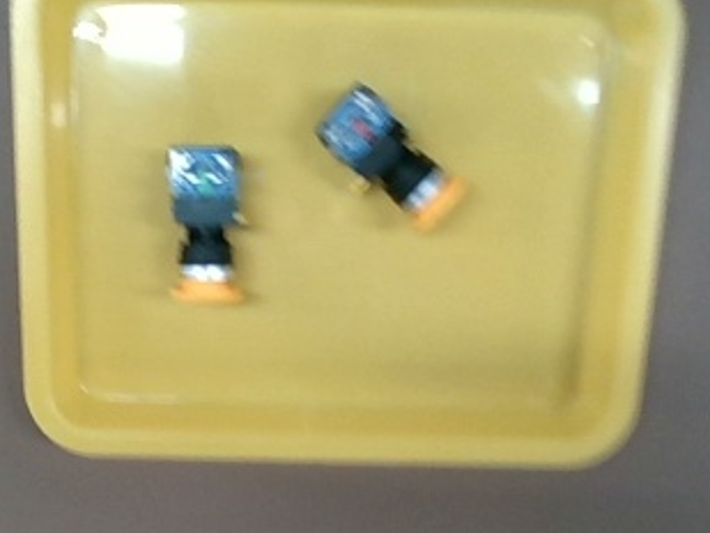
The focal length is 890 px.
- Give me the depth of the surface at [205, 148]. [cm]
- about 45.7 cm
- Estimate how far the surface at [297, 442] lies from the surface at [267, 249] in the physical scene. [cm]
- about 10.9 cm
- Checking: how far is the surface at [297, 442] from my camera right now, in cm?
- about 49.1 cm
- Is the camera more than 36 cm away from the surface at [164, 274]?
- yep
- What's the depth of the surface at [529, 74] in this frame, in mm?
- about 490 mm
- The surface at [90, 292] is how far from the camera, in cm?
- about 48.2 cm
